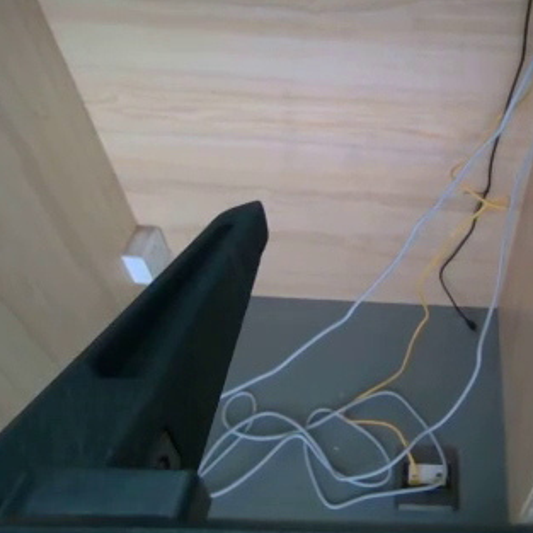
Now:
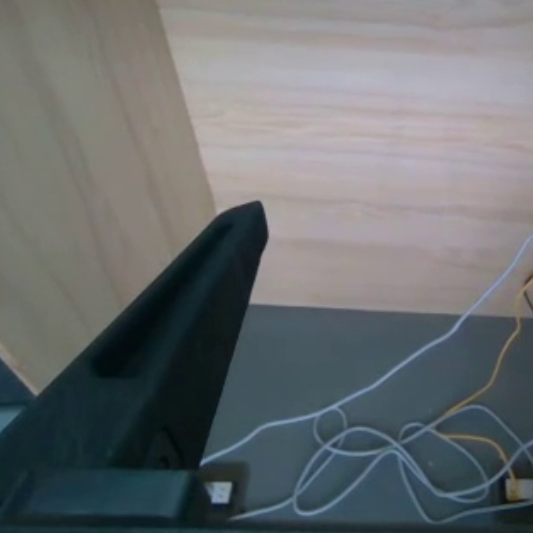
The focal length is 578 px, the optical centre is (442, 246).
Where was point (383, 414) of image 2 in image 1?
[291, 399]
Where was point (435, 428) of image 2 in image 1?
[343, 413]
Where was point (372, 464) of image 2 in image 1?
[275, 448]
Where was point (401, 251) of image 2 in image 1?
[313, 237]
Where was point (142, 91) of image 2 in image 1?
[13, 72]
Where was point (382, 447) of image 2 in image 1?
[287, 431]
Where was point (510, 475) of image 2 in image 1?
[410, 460]
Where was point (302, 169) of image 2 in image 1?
[202, 154]
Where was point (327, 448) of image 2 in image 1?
[233, 433]
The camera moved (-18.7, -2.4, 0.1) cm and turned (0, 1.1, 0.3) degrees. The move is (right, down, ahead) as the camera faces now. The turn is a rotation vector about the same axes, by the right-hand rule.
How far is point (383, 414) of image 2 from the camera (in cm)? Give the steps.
In image 1: (291, 399)
Lens distortion: small
With the camera's turn undone = (291, 399) rotated by (0, -1.1, -0.3) degrees = (280, 401)
Disparity in x = 280 - 383 = -103 px
Pixels from centre = 280 - 442 = -162 px
Depth = (focal length * move right - pixels from centre * move ahead) / disparity = (578 * (-18.7) - (-162) * 0.1) / (-103) = (-10808.6 - (-16.2)) / (-103) = -10792.4 / (-103) = 104.8 cm
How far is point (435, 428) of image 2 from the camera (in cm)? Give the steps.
In image 1: (343, 413)
Lens distortion: small
With the camera's turn undone = (343, 413) rotated by (0, -1.1, -0.3) degrees = (332, 414)
Disparity in x = 332 - 435 = -103 px
Pixels from centre = 332 - 442 = -110 px
Depth = (focal length * move right - pixels from centre * move ahead) / disparity = (578 * (-18.7) - (-110) * 0.1) / (-103) = (-10808.6 - (-11)) / (-103) = -10797.6 / (-103) = 104.8 cm
